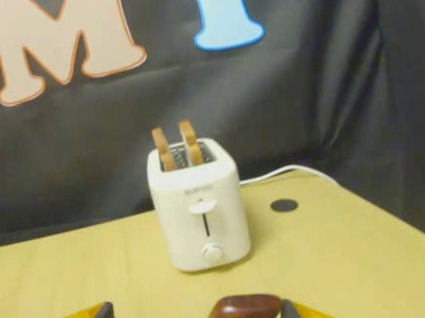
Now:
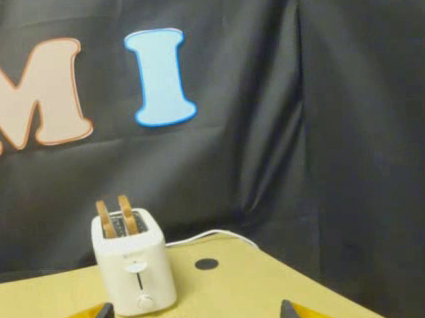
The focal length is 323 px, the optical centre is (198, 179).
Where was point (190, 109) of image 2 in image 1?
[257, 30]
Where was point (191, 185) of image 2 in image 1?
[263, 113]
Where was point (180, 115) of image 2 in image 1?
[246, 37]
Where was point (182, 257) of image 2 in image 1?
[256, 198]
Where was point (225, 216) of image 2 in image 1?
[302, 150]
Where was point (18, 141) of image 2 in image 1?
[62, 75]
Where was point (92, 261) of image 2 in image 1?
[149, 204]
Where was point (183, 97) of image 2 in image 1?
[248, 18]
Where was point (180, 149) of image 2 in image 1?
[249, 73]
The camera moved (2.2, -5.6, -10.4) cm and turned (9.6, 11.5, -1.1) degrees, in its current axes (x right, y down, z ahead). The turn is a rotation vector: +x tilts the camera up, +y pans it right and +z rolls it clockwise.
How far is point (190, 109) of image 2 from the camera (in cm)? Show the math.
Same point in image 1: (257, 30)
Lens distortion: too large to triangulate
Depth ≈ 85.2 cm
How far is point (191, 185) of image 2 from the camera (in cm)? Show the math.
Same point in image 1: (263, 113)
Lens distortion: too large to triangulate
Depth ≈ 85.8 cm
